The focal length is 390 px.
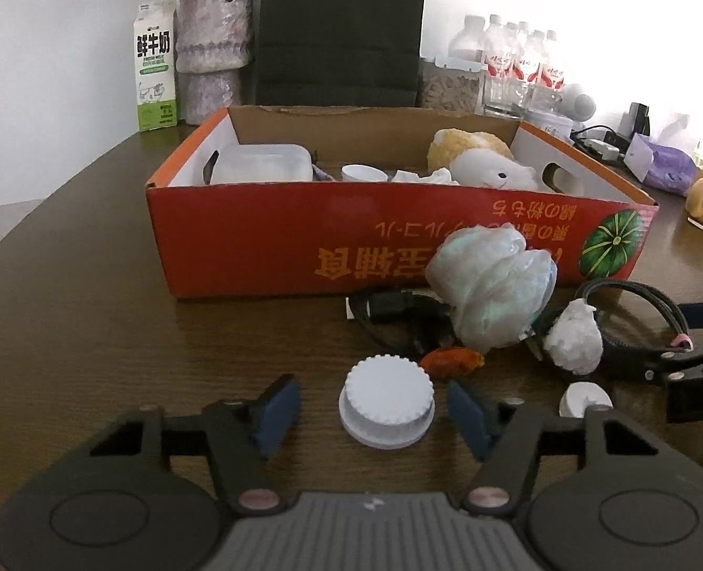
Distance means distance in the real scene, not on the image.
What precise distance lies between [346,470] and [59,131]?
0.92 m

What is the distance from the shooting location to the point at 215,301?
22.1cm

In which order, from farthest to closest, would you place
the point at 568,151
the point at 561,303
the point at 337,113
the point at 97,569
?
1. the point at 337,113
2. the point at 568,151
3. the point at 561,303
4. the point at 97,569

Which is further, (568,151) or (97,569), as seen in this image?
(568,151)

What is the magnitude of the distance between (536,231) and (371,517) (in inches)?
7.94

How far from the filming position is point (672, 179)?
19.42 inches

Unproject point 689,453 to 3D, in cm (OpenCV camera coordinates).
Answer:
(17.5, 8.9, 13.4)

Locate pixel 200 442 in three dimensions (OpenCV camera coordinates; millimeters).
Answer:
(-39, 40, 91)

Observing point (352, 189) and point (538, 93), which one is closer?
point (352, 189)

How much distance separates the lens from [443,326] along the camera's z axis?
18.8 centimetres

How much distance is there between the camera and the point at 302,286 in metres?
0.22

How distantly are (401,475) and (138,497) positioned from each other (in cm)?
11.0

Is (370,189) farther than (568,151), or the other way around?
(568,151)

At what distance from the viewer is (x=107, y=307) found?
0.21 meters

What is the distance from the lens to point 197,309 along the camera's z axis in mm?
215

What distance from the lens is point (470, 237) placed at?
0.18 m

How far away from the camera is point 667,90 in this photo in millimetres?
623

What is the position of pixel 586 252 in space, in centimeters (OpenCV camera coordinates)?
(15.6, -2.2, 22.7)

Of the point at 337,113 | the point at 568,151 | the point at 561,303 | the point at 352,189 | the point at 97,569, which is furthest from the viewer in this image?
the point at 337,113

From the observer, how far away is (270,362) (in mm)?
187

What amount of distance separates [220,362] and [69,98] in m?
0.81

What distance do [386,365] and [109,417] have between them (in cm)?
13.2

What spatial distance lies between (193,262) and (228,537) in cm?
17.2
